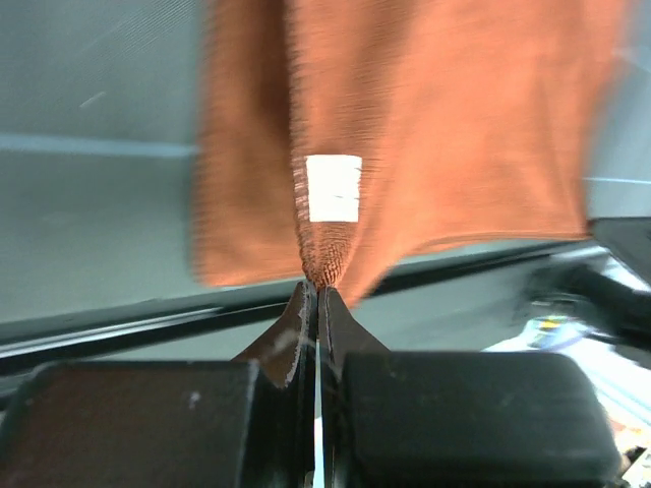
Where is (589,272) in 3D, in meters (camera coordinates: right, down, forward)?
(0.307, 0.031, 0.462)

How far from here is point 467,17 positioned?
211 millimetres

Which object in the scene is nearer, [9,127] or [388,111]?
[9,127]

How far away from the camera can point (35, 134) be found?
0.135 metres

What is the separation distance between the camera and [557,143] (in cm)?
31.1

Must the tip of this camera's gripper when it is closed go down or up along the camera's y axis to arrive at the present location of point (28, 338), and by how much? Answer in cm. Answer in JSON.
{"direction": "down", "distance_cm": 2.0}

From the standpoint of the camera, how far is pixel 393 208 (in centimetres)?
22.8

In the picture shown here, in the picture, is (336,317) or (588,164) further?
(588,164)

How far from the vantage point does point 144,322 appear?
0.191 m

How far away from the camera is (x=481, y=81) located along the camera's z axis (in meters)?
0.237

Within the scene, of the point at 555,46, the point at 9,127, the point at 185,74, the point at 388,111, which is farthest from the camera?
the point at 555,46

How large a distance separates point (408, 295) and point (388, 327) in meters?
0.030

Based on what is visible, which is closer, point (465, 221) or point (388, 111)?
point (388, 111)

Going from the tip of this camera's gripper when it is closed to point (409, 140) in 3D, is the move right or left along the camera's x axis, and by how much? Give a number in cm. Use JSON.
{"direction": "right", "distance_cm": 4.9}

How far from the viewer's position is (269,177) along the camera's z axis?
18.3 cm

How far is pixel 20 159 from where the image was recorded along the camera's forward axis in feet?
0.445

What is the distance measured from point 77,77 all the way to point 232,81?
54 mm

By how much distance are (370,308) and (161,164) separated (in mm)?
176

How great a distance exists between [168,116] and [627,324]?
462mm

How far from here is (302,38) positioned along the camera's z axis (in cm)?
16.5

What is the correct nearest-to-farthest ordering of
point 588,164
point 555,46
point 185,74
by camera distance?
point 185,74
point 555,46
point 588,164

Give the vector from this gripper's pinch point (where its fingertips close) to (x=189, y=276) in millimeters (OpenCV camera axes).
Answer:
(-63, -4, 44)

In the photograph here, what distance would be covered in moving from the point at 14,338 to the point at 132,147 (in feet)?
0.301

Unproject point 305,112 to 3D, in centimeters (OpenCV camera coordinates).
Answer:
(-0.9, -5.9, 17.6)

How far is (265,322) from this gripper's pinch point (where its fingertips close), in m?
0.095

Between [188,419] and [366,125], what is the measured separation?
178 millimetres

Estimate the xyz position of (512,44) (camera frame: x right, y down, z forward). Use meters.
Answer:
(0.112, -0.122, 0.239)
